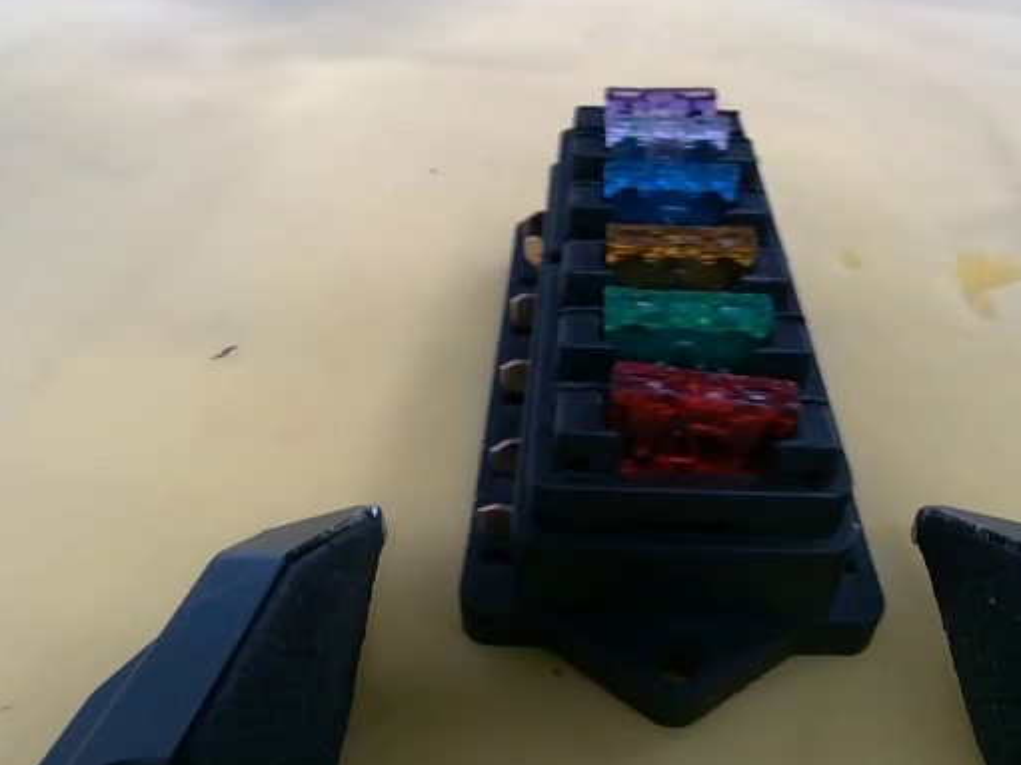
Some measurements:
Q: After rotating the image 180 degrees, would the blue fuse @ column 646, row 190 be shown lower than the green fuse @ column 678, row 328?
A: Yes.
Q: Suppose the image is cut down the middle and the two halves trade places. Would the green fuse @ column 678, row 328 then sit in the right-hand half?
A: No.
